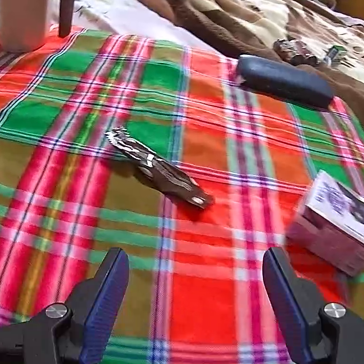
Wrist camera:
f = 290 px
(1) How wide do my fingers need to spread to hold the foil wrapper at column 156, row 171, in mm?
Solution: 24 mm
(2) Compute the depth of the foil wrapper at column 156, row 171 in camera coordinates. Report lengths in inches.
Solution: 8.4 in
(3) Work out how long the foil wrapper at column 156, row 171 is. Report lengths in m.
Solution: 0.094 m
